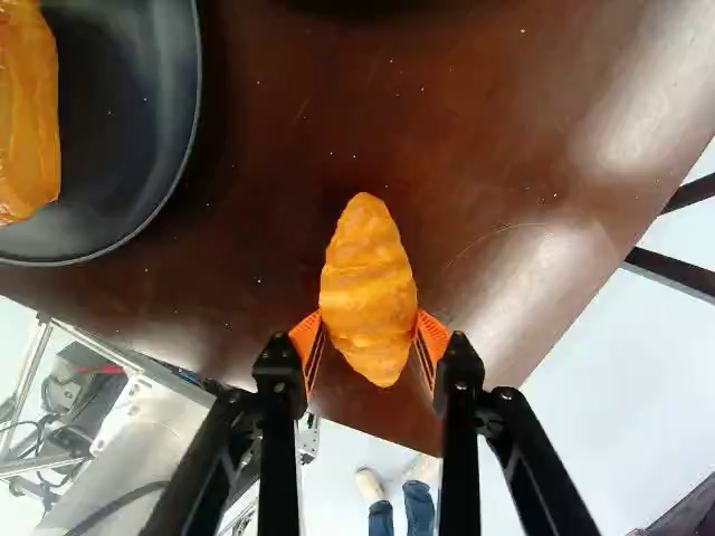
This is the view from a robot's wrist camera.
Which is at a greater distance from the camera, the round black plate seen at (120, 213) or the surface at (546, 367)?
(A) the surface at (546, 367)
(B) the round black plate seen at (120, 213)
(A) the surface at (546, 367)
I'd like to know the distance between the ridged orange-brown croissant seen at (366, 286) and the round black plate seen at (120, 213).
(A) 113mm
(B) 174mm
(B) 174mm
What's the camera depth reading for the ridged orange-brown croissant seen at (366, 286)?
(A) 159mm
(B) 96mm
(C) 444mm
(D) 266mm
(A) 159mm
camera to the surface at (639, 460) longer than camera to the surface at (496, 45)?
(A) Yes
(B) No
(A) Yes
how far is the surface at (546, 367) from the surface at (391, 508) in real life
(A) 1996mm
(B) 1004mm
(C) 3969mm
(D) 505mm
(B) 1004mm
